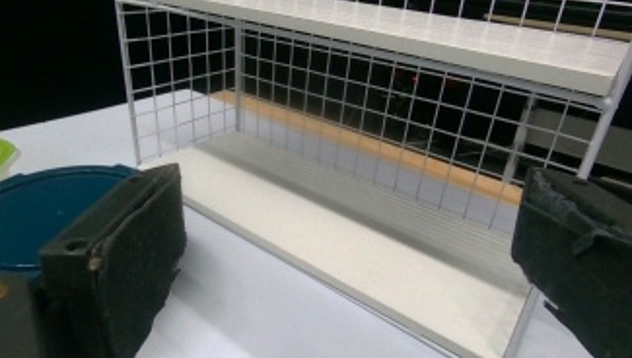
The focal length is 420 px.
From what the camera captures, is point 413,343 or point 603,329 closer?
point 603,329

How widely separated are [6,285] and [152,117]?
1.967 ft

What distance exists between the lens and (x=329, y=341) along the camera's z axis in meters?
0.291

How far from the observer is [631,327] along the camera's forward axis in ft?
0.212

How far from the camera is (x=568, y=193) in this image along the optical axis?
0.079 metres

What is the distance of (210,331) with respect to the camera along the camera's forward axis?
0.949 feet

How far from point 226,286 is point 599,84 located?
0.888ft

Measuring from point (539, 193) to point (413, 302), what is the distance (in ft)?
0.800

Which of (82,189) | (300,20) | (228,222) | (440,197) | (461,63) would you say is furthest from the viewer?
(440,197)

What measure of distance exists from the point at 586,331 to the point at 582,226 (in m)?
0.019

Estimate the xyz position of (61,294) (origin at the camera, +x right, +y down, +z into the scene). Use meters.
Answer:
(-0.040, 0.018, 0.065)

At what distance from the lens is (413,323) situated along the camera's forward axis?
29.8cm

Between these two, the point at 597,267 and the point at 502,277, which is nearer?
the point at 597,267

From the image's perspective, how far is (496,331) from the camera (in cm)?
29.3

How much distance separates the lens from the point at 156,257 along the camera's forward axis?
8.5 centimetres

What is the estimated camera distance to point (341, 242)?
1.207ft

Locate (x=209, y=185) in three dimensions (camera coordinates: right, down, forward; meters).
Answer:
(-0.110, 0.007, 0.434)
